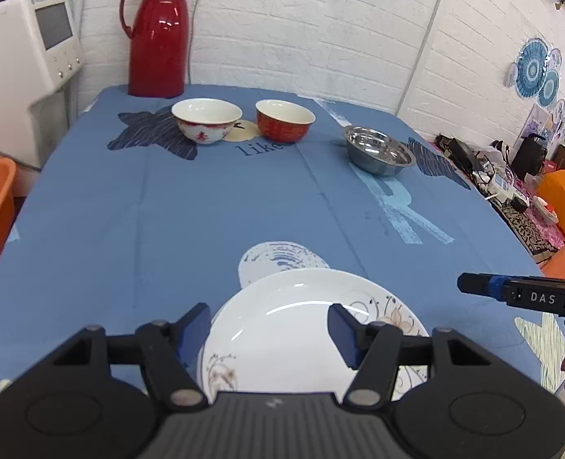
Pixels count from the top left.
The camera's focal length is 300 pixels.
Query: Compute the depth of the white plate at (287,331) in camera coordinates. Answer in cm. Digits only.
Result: 25.2
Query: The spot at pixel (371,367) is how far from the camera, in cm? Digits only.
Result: 7.2
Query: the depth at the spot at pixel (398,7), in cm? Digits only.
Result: 66.7
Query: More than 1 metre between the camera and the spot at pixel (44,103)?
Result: No
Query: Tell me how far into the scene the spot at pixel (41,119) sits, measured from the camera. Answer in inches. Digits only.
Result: 18.8
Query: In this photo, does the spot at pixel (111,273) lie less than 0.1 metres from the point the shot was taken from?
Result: No
